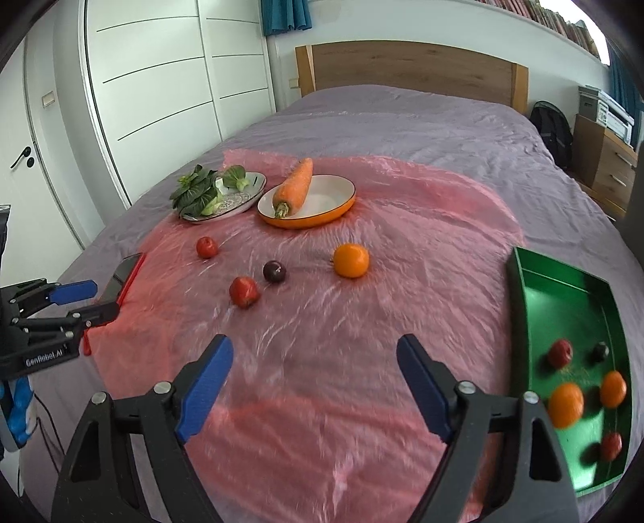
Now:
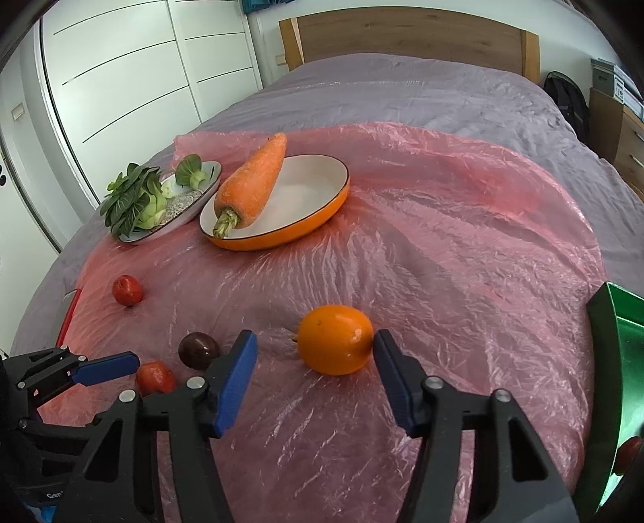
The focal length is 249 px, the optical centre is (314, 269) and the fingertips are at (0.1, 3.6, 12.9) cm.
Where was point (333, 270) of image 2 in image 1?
[347, 236]
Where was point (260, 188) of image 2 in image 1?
[302, 192]
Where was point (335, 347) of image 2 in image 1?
[350, 262]
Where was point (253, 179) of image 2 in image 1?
[298, 186]
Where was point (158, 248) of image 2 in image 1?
[227, 224]
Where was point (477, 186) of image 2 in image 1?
[434, 197]
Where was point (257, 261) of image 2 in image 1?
[302, 233]
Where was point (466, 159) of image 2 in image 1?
[428, 181]
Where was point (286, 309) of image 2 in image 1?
[324, 252]
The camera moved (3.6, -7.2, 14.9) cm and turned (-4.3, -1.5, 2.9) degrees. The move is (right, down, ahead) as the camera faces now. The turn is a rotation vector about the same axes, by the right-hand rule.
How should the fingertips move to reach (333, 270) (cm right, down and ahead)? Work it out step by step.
Same point in image 1: (347, 236)
Lens distortion: small
Corrected for the turn = (347, 236) rotated by (4.3, 1.5, -2.9) degrees = (352, 215)
Shift in y = 215 - 270 = -55 px
Pixels from centre = 215 - 269 = -54 px
Depth = (focal length * move down - pixels from centre * move ahead) / shift = (249 * (-7.2) - (-54) * 14.9) / (-55) = (-1792.8 - (-804.6)) / (-55) = -988.2 / (-55) = 18.0 cm
Right of the camera = (x - centre x) * depth / focal length = (333 - 314) * 18.0 / 249 = 1.4 cm
Down from the camera = (y - centre y) * depth / focal length = (270 - 269) * 18.0 / 249 = 0.1 cm
Offset = (right, down, depth) - fingertips = (1.4, 0.1, 18.0) - (0.1, 3.6, 12.9) = (1.3, -3.5, 5.1) cm
Between the fingers? no
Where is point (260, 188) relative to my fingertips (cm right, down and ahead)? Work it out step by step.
Same point in image 1: (302, 192)
Lens distortion: small
Corrected for the turn = (302, 192) rotated by (4.3, 1.5, -2.9) degrees = (304, 172)
Shift in x = 304 - 260 = 44 px
Pixels from centre = 304 - 314 = -10 px
Depth = (focal length * move right - pixels from centre * move ahead) / shift = (249 * 3.6 - (-10) * 14.9) / 44 = (896.4 - (-149)) / 44 = 1045.4 / 44 = 23.8 cm
Right of the camera ≈ -5.4 cm
Down from the camera ≈ -8.3 cm
Offset = (right, down, depth) - fingertips = (-5.4, -8.3, 23.8) - (0.1, 3.6, 12.9) = (-5.5, -11.9, 10.9) cm
Between the fingers? no
